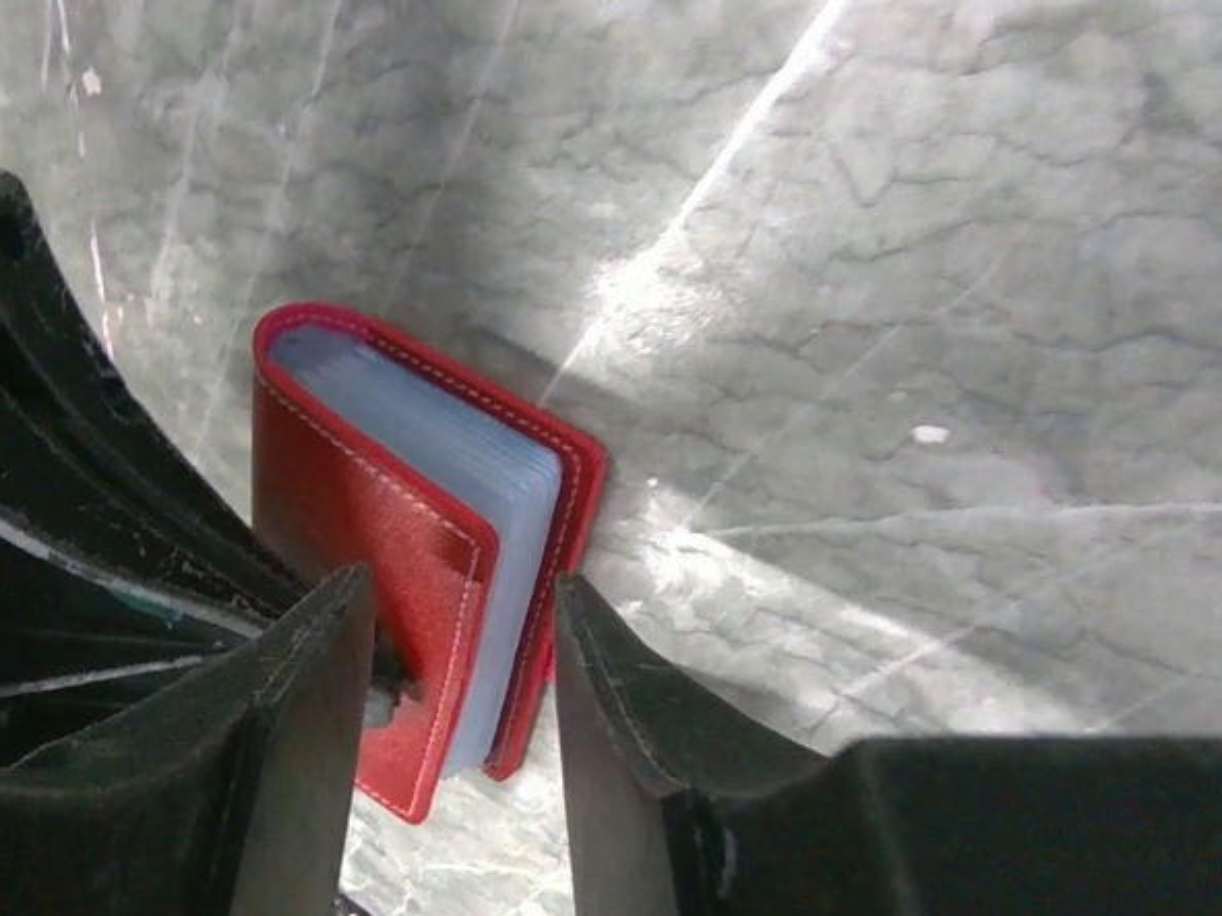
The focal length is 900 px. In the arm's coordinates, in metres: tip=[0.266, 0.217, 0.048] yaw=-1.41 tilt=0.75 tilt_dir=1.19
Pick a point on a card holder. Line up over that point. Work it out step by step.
Card holder: at (348, 482)
Going straight down, the gripper lands at: (516, 547)
Error right in the image ≈ -0.035 m
Error up in the image ≈ 0.004 m
Image right, in the arm's axes = (cos(yaw), sin(yaw)) = (cos(-1.41), sin(-1.41)) = (0.160, -0.987)
Image up, in the arm's axes = (-sin(yaw), cos(yaw)) = (0.987, 0.160)
Move = error right · image right + error up · image up = -0.035 · (0.160, -0.987) + 0.004 · (0.987, 0.160) = (-0.002, 0.035) m
Target = tip + move = (0.266, 0.217) + (-0.002, 0.035) = (0.264, 0.252) m
Length of the move = √((-0.002)² + 0.035²) = 0.035 m
Already lined up (within 0.02 m)? 0.035 ≥ 0.02, so no
